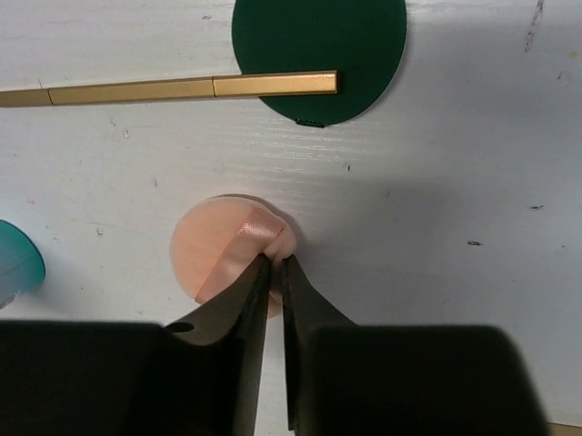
**How far is the table at (455,182) from me, looking through this camera?**
Roughly 5 in

**Say which is nearer to the lens: the dark green disc at (317,54) or the white bottle at (16,262).**
The dark green disc

**the depth at the surface at (370,276)?**
Roughly 6 in

**Say whether the surface at (183,404) sits closer to the lens than the wooden stick at (173,89) does. True or false?**
True

**depth check: the surface at (229,74) beyond the surface at (415,397)? True or false?**
True

**Is the surface at (486,282) less than 8.9 in away from where the picture was taken? True or false?**
True

**Find the distance between the surface at (284,193) and the camera.**
Roughly 5 in

**If I'm looking through this camera, how far away is the surface at (337,110)?**
Roughly 4 in

